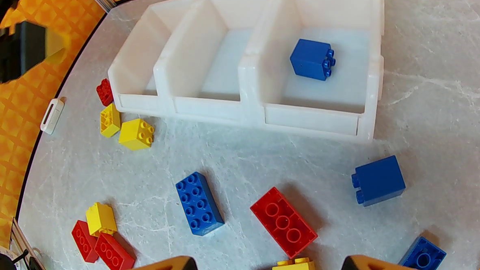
Input: Reading the scene left to right like a line of text, which comes first, the red lego at pixel (x=289, y=230) or the blue studded plastic brick at pixel (x=197, y=201)?
Output: the blue studded plastic brick
Input: If the only one of the dark blue lego at pixel (x=423, y=256) and the blue studded plastic brick at pixel (x=197, y=201) left unmoved is the one nearest the lens, is the blue studded plastic brick at pixel (x=197, y=201) left unmoved?
Output: no
Input: Reading the objects left to right like words in a sentence, does the red lego at pixel (x=289, y=230) come after or before the dark blue lego at pixel (x=423, y=256)?
Output: before
Input: Scanning the image from right to left, would you reach the blue studded plastic brick at pixel (x=197, y=201) after or before the gripper?
Output: after
Input: For an observer way out past the blue studded plastic brick at pixel (x=197, y=201) and the dark blue lego at pixel (x=423, y=256), facing the camera, which would be the background object, the dark blue lego at pixel (x=423, y=256) or the blue studded plastic brick at pixel (x=197, y=201)?
Output: the dark blue lego
Input: If an object at the centre and the dark blue lego at pixel (x=423, y=256) were listed from left to right, would the dark blue lego at pixel (x=423, y=256) be listed after or before the centre object?
Output: after
